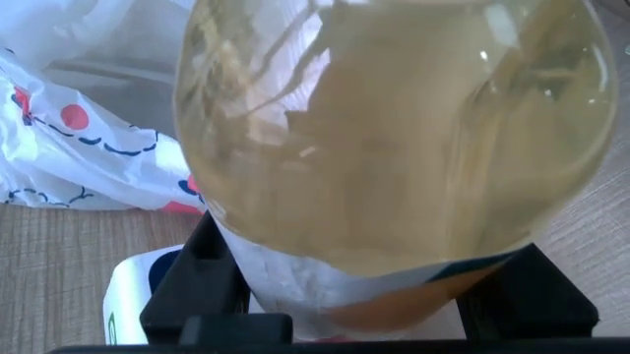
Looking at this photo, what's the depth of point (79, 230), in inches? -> About 7.6 in
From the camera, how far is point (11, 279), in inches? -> About 6.4 in
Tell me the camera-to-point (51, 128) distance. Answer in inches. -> About 6.7 in
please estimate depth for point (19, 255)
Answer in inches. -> About 6.7 in
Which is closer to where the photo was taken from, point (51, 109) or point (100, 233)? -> Point (51, 109)
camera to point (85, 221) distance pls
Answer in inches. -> About 7.8 in
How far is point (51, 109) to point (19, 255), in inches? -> About 3.2 in
